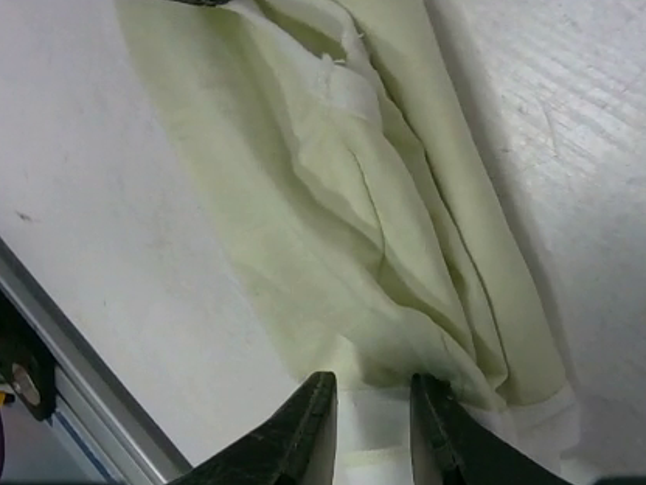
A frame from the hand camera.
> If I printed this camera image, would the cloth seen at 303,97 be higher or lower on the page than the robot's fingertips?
higher
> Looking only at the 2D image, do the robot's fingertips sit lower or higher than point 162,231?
lower
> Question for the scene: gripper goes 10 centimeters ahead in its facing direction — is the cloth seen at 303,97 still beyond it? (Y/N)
N
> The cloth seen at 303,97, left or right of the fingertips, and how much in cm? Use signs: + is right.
-1.3
